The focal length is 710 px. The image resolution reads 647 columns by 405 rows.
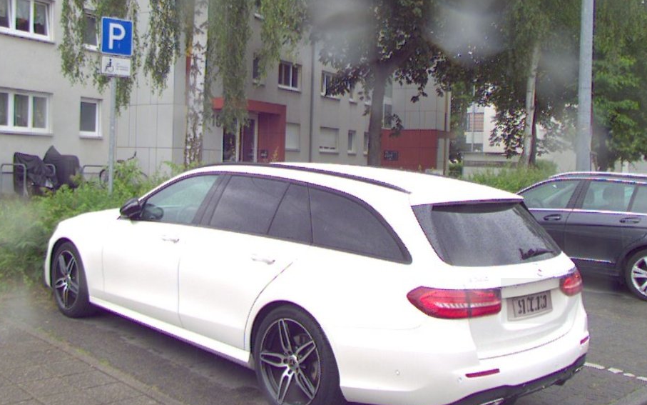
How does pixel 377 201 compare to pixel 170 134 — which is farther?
pixel 170 134

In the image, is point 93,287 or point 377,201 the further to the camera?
point 93,287

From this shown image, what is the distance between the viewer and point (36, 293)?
6.87 metres

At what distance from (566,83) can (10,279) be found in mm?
28767

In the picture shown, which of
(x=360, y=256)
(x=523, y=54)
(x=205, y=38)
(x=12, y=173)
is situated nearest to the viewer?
(x=360, y=256)

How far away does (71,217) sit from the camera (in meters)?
6.44

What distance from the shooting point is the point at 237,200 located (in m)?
4.95

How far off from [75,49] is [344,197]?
8.98m

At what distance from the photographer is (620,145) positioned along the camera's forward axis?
5096 cm

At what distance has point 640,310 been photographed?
8059 millimetres

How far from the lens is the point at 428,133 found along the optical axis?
129 ft

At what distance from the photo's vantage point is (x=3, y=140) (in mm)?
18608

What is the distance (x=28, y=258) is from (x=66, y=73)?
5.51m

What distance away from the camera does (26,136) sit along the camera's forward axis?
19.3 m

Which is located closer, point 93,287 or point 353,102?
point 93,287

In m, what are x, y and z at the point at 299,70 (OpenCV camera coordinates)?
(-1.18, -5.91, 32.80)

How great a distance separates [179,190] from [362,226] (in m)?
1.82

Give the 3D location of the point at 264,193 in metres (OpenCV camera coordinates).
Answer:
(-0.39, -0.05, 4.58)

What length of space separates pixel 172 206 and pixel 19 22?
19.0 meters

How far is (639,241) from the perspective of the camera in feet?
29.4

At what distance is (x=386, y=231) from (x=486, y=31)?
2280 centimetres

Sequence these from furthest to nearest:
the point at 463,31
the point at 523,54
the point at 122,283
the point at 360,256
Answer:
the point at 463,31, the point at 523,54, the point at 122,283, the point at 360,256

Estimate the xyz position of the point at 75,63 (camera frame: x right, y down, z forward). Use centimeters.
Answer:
(-430, -231, 1181)
